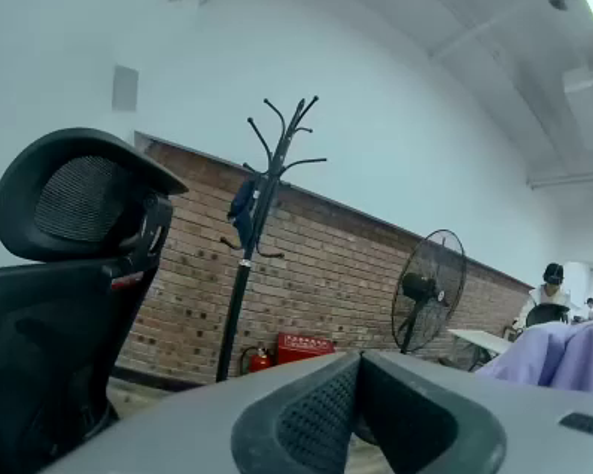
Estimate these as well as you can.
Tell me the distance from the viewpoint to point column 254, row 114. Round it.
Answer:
About 47 in.
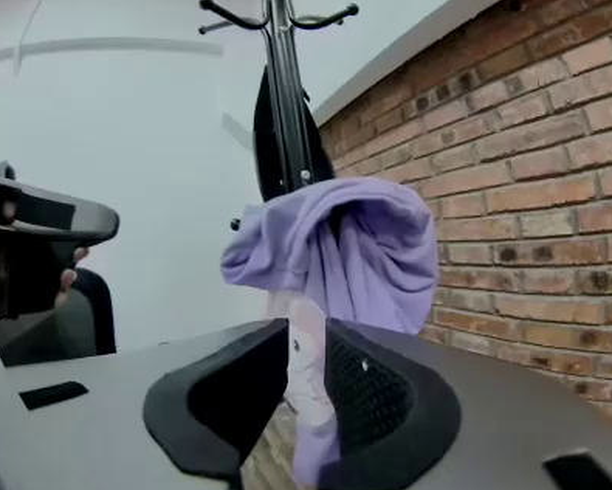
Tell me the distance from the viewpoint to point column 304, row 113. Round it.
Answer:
About 12 in.
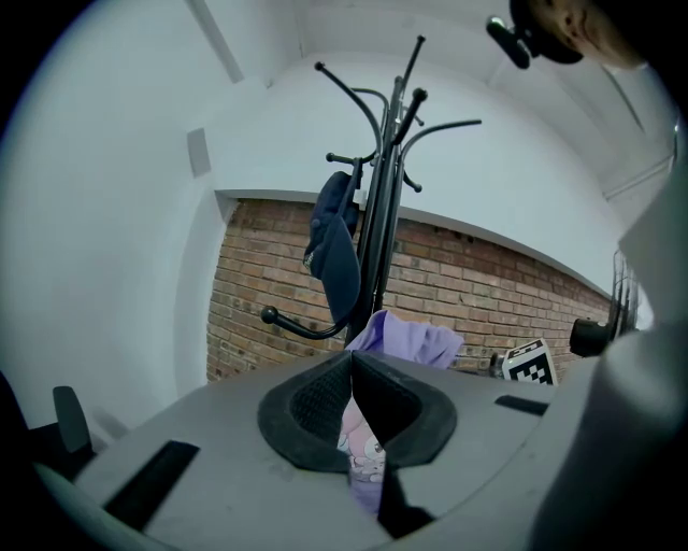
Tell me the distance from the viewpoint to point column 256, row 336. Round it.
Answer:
About 26 in.
